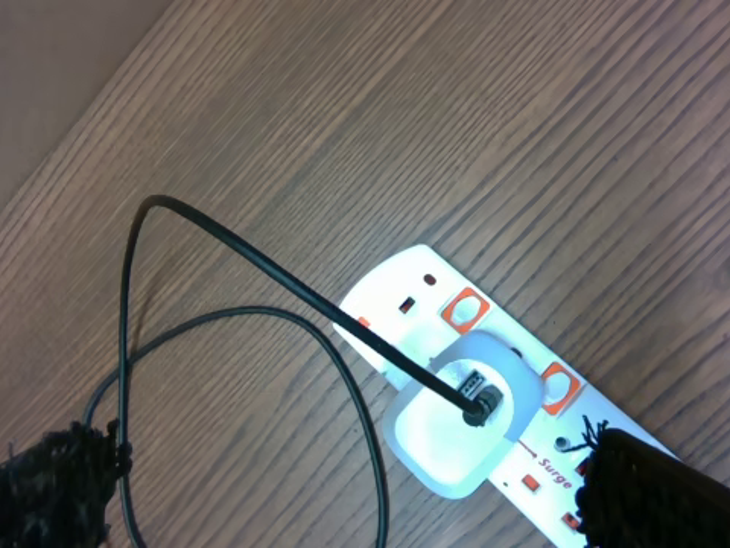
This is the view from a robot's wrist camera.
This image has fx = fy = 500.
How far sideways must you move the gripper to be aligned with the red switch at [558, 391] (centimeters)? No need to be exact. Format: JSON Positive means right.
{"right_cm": 9}
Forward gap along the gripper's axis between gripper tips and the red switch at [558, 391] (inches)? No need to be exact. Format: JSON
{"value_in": 4}
